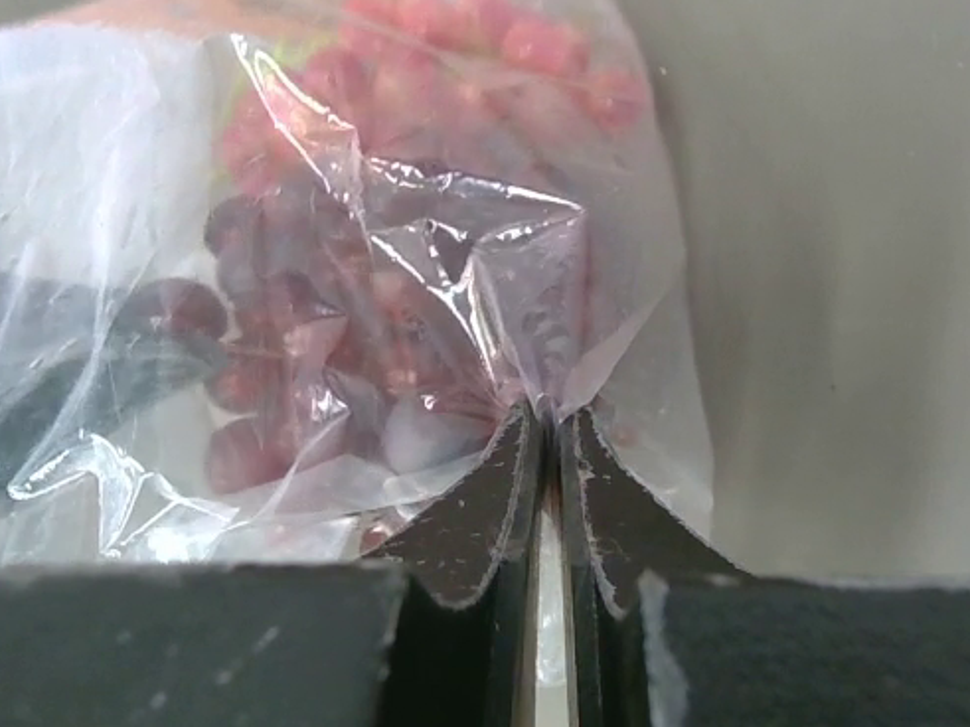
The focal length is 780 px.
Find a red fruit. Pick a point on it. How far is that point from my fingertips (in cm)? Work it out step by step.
Where the fingertips would meet: pixel (555, 416), depth ≈ 14.9 cm
Red fruit: pixel (538, 46), depth ≈ 24.9 cm
Forward = object depth - fingertip depth = 24.9 - 14.9 = 10.0 cm
Right of the fingertips ≈ -0.8 cm
Down from the fingertips ≈ -10.5 cm
Distance = √(forward² + right² + down²) = √(10.0² + (-0.8)² + (-10.5)²) = 14.5 cm
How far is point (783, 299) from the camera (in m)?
0.21
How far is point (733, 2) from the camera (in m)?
0.23
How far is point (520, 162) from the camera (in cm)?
22.6
